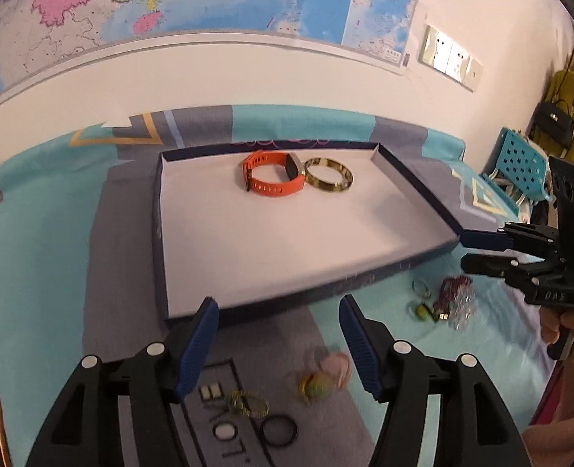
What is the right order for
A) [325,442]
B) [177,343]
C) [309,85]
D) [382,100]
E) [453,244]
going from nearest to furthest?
[177,343], [325,442], [453,244], [309,85], [382,100]

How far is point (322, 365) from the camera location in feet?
0.463

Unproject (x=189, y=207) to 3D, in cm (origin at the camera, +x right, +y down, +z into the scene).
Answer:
(-9.0, -2.4, 21.1)

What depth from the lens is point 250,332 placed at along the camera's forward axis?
0.149m

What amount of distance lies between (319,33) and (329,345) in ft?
1.249

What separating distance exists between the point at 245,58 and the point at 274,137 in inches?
5.08

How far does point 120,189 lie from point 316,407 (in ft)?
0.871

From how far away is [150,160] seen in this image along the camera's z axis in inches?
9.98

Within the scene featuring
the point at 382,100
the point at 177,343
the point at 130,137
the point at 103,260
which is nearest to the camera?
the point at 177,343

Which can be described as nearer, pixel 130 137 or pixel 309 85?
pixel 130 137

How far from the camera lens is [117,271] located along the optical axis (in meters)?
0.154

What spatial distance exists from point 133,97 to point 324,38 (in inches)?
11.07

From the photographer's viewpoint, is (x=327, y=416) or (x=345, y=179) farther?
(x=345, y=179)

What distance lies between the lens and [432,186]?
0.331 m

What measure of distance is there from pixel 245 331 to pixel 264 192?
13.6 centimetres

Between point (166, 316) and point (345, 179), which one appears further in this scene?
point (345, 179)

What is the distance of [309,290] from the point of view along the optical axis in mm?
145

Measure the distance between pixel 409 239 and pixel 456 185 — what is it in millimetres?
243

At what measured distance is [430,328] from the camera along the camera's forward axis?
6.70 inches

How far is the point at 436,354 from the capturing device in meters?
0.153

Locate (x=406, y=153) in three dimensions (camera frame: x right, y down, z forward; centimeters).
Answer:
(25.4, -16.9, 45.1)

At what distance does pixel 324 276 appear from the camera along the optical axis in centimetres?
18.8

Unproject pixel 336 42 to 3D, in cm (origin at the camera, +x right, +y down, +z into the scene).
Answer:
(7.7, -28.7, 27.8)
